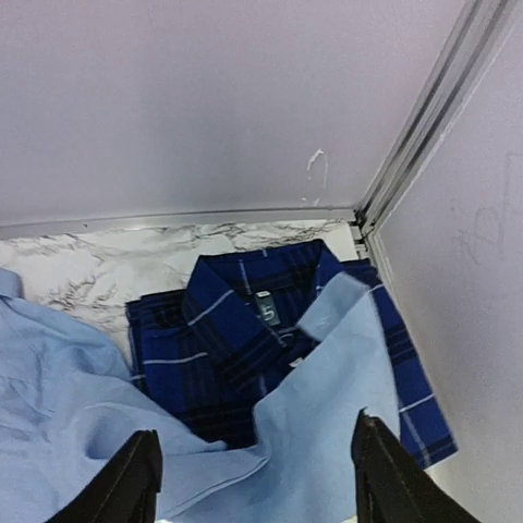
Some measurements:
Tell me how far the end effector's fingertips are from the folded dark navy plaid shirt at column 232, row 328. Round it.
22 cm
